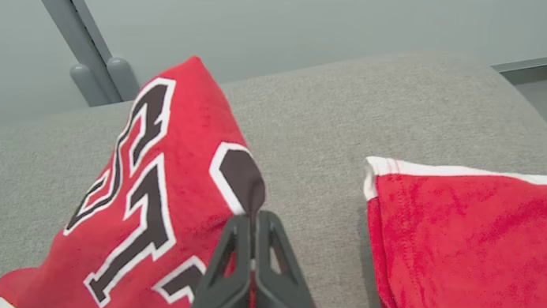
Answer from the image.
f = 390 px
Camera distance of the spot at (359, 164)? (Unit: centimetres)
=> roughly 30.9 centimetres
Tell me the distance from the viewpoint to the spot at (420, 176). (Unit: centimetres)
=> roughly 23.2 centimetres
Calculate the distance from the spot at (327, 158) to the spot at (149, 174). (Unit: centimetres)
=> roughly 21.8 centimetres
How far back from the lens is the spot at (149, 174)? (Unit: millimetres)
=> roughly 113 millimetres
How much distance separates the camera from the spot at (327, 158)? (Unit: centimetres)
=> roughly 31.5 centimetres
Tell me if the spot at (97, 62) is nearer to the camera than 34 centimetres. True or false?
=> false
